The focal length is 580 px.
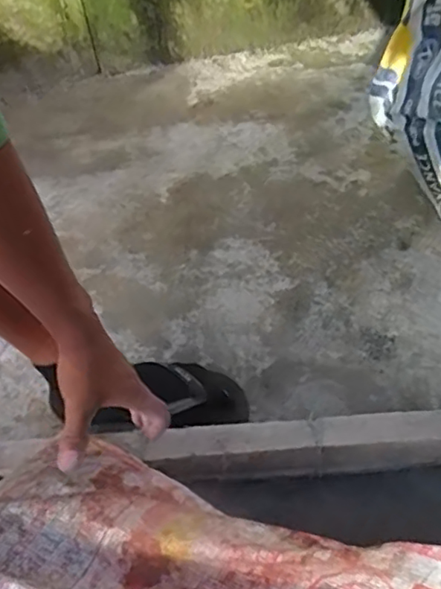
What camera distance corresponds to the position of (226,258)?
0.984 meters

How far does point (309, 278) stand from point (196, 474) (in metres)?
0.382

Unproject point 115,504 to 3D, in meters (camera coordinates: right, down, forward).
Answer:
(-0.089, 0.182, 0.515)

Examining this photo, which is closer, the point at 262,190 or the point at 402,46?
the point at 402,46

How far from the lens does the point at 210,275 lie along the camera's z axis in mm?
962

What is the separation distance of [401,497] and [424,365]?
209mm

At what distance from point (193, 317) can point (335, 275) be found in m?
0.238

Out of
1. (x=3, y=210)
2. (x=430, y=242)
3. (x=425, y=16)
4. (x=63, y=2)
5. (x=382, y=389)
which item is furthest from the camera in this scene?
(x=63, y=2)

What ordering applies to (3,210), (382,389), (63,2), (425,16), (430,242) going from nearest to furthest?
(3,210) → (382,389) → (425,16) → (430,242) → (63,2)

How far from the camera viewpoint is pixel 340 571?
18.47 inches

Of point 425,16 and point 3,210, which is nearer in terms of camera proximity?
point 3,210

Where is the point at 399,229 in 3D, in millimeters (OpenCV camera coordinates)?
(319, -115, 1004)

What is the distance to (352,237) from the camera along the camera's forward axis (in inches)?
38.92

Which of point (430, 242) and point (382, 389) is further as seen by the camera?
point (430, 242)

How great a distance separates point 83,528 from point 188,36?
4.019 feet

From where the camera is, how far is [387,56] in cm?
94.3

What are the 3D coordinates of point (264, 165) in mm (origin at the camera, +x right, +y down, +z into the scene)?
(89, -255, 1153)

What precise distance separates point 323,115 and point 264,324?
60.5cm

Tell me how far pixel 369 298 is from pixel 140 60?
0.884 m

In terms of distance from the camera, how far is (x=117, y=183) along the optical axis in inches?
45.32

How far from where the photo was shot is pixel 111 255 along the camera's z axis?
1.019 meters

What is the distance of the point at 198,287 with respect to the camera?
0.946 meters

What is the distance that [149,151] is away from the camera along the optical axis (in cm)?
122.1
